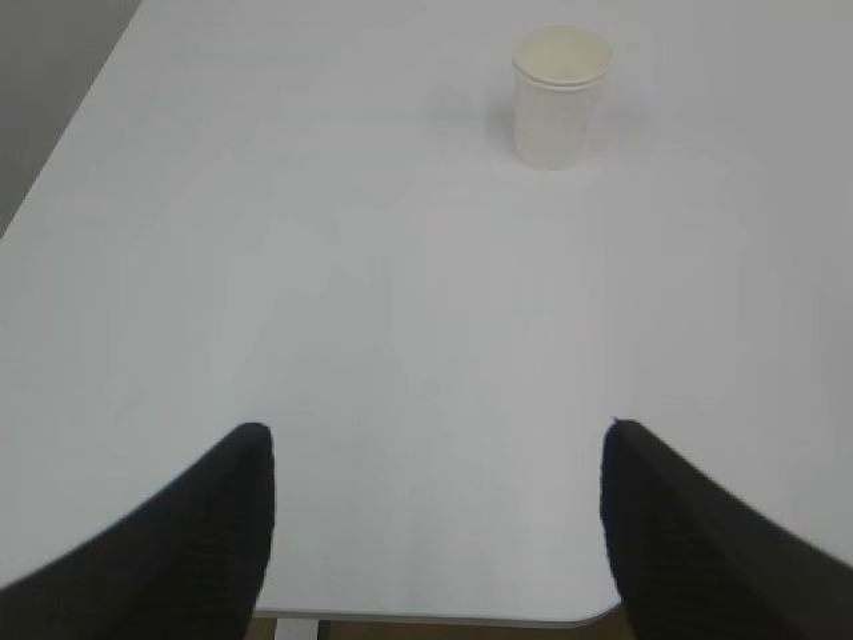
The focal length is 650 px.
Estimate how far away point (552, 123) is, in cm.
47.8
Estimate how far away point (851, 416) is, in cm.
37.4
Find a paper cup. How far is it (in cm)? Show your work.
Position in the image: (564, 60)
Opposite edges: (516, 84), (592, 108)
Span in the image = √((592 - 516)² + (108 - 84)²) = 80 px
Actual span ≈ 5.7 cm
Distance = focal length · actual span / span in the image = 650 · 5.7 / 80 = 46.3 cm
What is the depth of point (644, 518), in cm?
9.9
